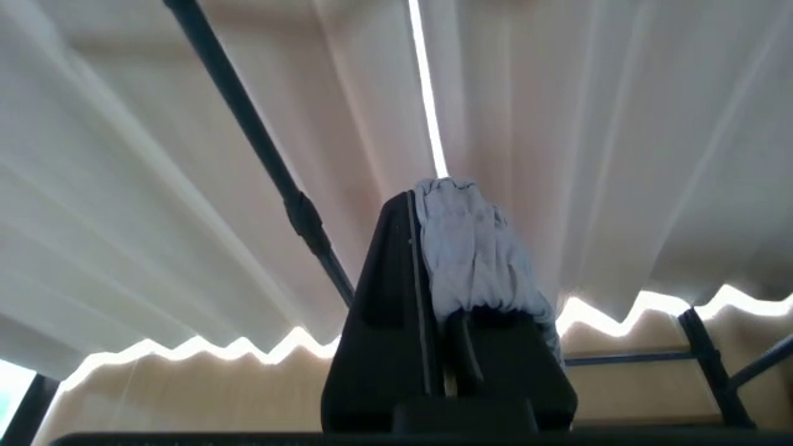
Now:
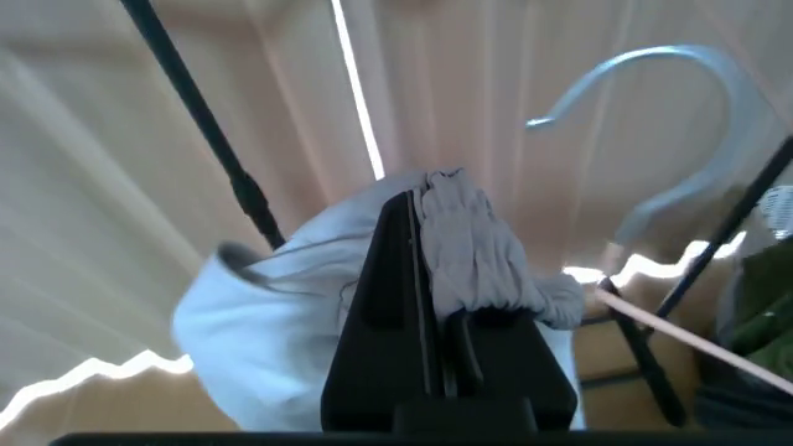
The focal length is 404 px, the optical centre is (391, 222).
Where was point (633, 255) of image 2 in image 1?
[725, 286]
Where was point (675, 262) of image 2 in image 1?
[780, 299]
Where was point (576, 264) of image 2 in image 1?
[656, 290]
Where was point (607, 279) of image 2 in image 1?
[691, 310]
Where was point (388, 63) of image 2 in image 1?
[467, 70]
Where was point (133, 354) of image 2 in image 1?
[186, 339]
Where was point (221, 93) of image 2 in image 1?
[281, 97]
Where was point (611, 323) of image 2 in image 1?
[691, 362]
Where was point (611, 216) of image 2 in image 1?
[707, 244]
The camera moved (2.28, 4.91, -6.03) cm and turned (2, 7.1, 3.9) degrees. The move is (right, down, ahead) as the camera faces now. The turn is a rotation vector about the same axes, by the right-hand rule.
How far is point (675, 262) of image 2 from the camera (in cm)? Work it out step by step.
Same point in image 1: (780, 299)
Lens distortion: small
Corrected for the turn = (780, 299) rotated by (-2, -7.1, -3.9) degrees = (699, 283)
Disparity in x = 699 − 675 = 24 px
Pixels from centre = 699 − 391 = 308 px
Depth = (focal length × move right − pixels from centre × move ahead) / disparity = (404 × 2.28 − 308 × (-6.03)) / 24 = (921.12 − (-1857.24)) / 24 = 2778.36 / 24 = 115.8 cm
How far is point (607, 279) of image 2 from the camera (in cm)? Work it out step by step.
Same point in image 1: (691, 310)
Lens distortion: small
Corrected for the turn = (691, 310) rotated by (-2, -7.1, -3.9) degrees = (626, 300)
Disparity in y = 300 − 279 = 21 px
Pixels from centre = 300 − 222 = 78 px
Depth = (focal length × move down − pixels from centre × move ahead) / disparity = (404 × 4.91 − 78 × (-6.03)) / 21 = (1983.64 − (-470.34)) / 21 = 2453.98 / 21 = 116.9 cm
